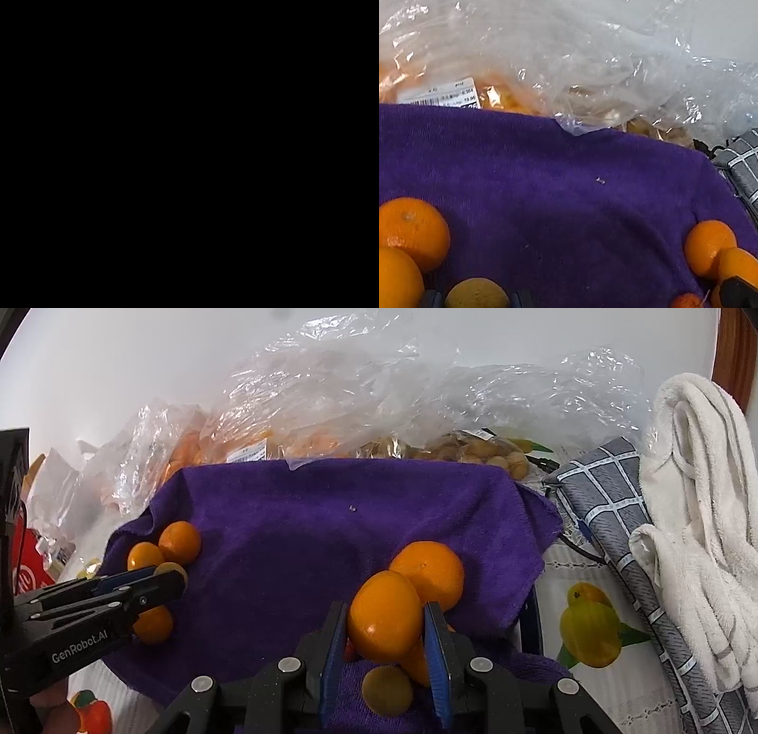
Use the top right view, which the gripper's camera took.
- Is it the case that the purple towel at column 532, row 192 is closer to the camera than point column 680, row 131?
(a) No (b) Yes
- (b) Yes
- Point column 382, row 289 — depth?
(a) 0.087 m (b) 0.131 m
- (a) 0.087 m
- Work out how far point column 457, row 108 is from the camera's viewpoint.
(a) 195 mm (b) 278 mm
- (a) 195 mm
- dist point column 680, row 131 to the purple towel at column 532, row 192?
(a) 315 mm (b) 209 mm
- (b) 209 mm
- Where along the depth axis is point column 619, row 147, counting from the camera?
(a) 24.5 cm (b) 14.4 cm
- (a) 24.5 cm
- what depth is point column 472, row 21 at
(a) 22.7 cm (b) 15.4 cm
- (a) 22.7 cm
